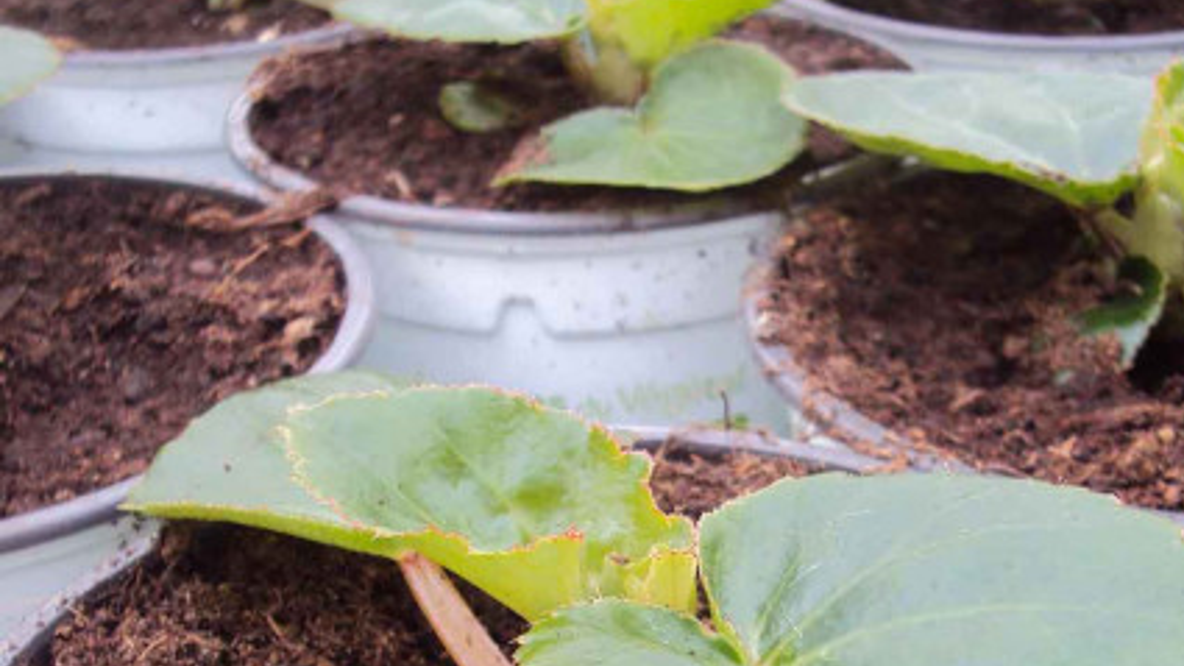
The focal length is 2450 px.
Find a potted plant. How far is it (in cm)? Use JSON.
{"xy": [561, 171], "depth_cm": 38.5}
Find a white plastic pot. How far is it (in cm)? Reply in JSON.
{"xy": [564, 299], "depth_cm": 39.2}
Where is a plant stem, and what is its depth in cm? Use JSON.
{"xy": [463, 633], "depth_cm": 28.1}
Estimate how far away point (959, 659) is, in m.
0.239
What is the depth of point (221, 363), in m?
0.360
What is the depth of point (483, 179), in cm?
41.1
